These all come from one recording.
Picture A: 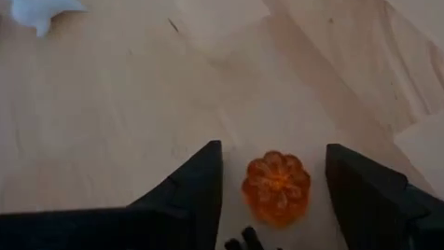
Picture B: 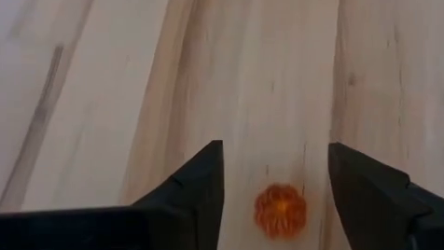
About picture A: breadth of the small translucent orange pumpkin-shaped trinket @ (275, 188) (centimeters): 2.3
